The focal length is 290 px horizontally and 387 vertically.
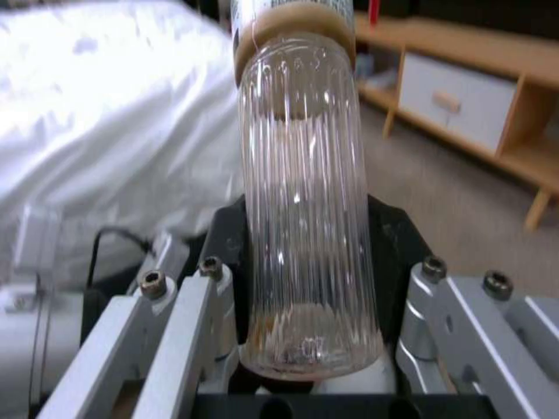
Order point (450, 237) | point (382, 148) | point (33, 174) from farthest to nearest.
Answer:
point (382, 148)
point (450, 237)
point (33, 174)

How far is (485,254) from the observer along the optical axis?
90.1 centimetres

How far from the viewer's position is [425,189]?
1.14m

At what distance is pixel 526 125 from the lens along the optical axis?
984mm

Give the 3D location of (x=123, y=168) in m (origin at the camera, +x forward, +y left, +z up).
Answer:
(0.440, 0.244, 0.049)

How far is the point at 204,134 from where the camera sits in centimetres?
47.9

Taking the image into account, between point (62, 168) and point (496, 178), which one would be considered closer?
point (62, 168)

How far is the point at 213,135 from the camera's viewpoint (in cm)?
48.7

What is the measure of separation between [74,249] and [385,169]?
44.96 inches

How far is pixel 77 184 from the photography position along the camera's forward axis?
422mm

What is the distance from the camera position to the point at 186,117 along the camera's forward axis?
45.9 centimetres

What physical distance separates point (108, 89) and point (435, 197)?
3.605ft

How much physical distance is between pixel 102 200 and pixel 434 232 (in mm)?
980

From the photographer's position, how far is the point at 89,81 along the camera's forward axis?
17.91 inches

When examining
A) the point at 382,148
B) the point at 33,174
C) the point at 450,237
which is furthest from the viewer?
the point at 382,148

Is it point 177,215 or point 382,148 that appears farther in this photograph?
point 382,148

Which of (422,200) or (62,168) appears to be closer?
(62,168)

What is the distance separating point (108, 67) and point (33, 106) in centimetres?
11.6

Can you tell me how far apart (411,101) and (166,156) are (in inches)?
46.38

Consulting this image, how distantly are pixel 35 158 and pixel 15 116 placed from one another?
6.0 centimetres

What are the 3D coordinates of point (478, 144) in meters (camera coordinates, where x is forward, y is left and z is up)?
(1.069, -0.753, 0.187)

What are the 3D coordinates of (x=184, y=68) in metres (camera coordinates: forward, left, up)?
(0.468, 0.159, 0.176)

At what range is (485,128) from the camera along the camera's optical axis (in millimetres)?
1033
